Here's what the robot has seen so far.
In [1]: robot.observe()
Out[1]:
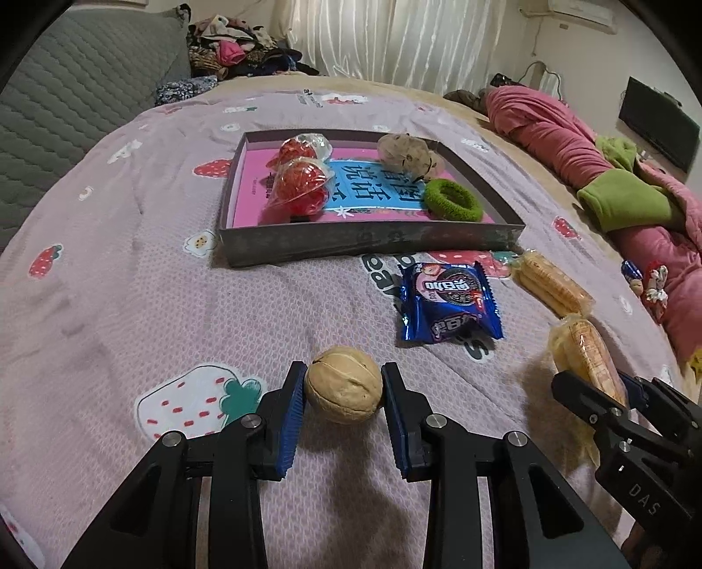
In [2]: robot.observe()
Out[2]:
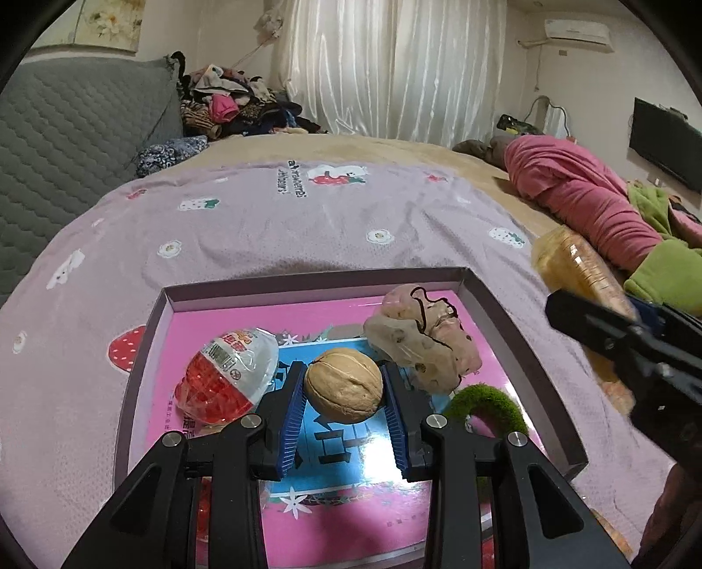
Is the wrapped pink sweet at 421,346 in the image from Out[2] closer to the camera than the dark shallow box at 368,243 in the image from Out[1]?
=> Yep
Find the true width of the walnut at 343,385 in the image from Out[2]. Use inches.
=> 1.3 in
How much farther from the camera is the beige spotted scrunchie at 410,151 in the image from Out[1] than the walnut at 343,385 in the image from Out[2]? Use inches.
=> 7.0 in
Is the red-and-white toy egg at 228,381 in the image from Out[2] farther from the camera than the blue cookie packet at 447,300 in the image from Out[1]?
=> Nope
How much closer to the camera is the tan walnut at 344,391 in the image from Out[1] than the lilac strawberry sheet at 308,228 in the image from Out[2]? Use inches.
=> 9.6 in
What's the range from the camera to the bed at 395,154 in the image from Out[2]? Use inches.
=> 35.1 in
